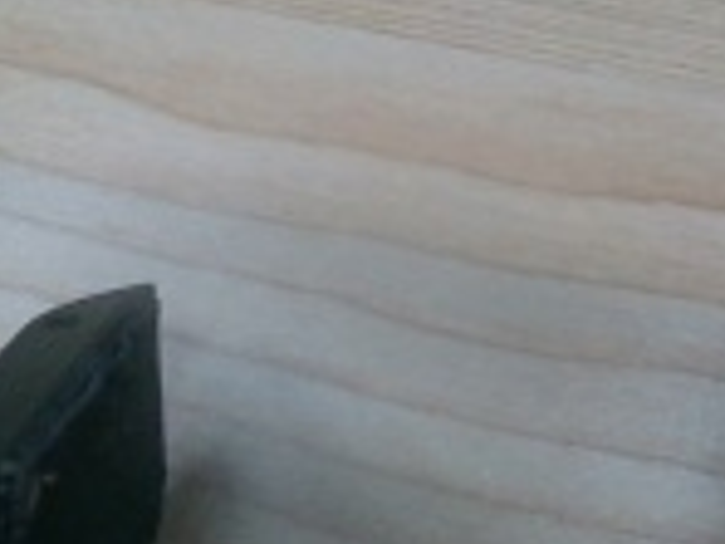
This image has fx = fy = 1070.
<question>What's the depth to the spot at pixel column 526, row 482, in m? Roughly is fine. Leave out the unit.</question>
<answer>0.11</answer>
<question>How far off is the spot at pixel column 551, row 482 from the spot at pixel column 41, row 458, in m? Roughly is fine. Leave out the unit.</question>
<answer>0.06</answer>
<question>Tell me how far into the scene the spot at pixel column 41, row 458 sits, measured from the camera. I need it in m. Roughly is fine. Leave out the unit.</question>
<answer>0.07</answer>
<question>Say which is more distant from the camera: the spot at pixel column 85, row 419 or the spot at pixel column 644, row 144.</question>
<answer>spot at pixel column 644, row 144</answer>
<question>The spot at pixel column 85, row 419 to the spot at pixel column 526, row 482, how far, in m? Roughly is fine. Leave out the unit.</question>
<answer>0.05</answer>
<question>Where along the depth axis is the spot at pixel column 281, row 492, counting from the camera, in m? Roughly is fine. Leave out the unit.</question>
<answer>0.11</answer>
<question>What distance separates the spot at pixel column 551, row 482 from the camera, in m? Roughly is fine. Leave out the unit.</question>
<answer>0.11</answer>
